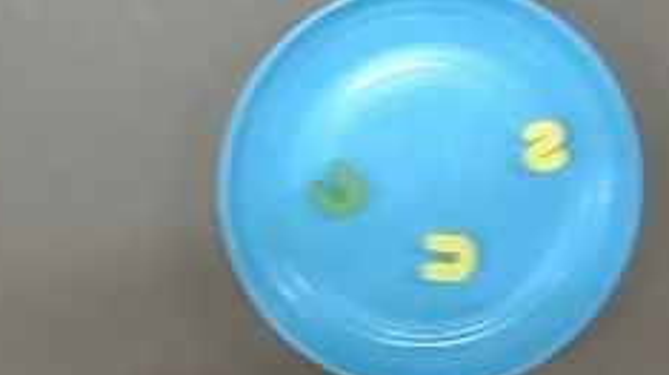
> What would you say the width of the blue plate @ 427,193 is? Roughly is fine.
20 cm.
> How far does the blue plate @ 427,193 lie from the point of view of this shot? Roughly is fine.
54 cm.
